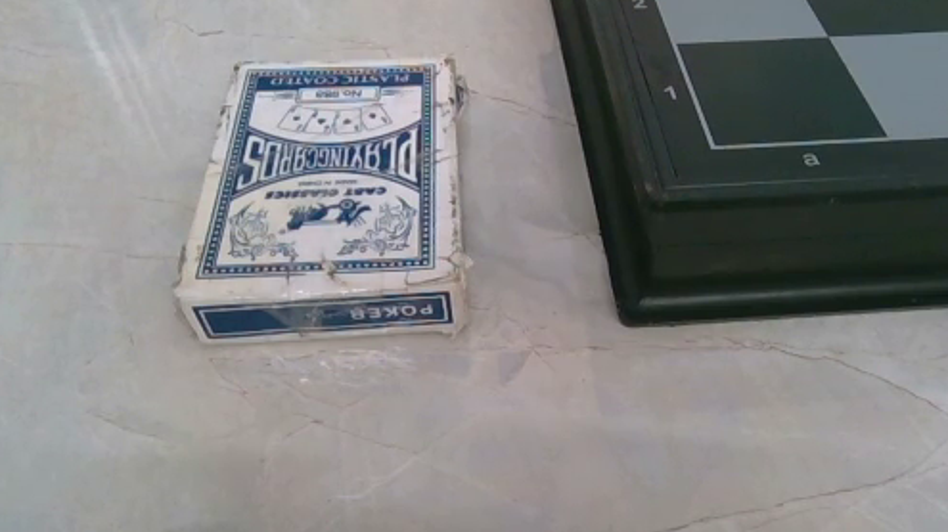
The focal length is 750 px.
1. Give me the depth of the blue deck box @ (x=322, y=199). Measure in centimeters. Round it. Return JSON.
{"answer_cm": 19}
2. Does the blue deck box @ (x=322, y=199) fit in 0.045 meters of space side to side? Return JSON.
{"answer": false}
